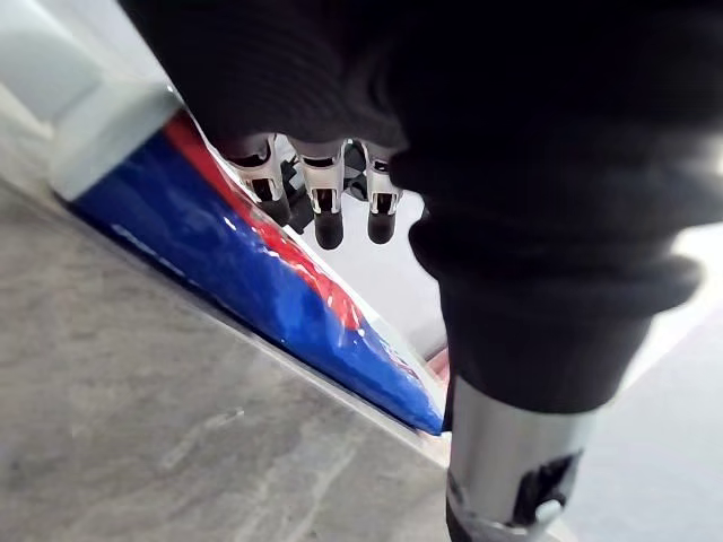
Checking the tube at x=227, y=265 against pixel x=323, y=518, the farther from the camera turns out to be pixel x=323, y=518.
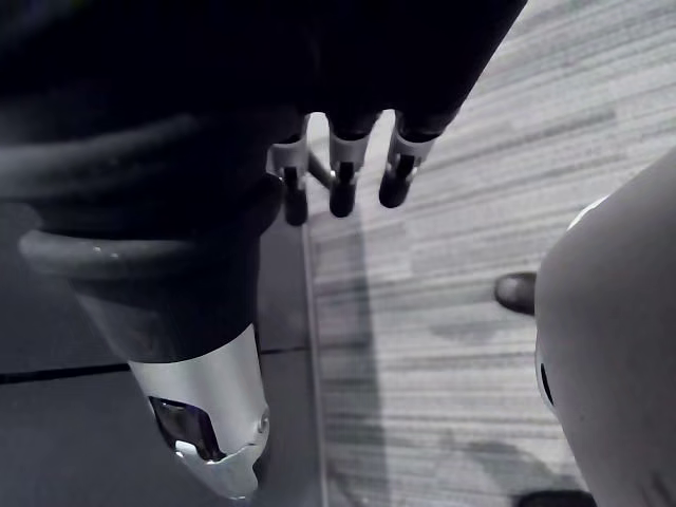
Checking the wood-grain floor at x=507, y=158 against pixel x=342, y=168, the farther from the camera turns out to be the wood-grain floor at x=507, y=158.
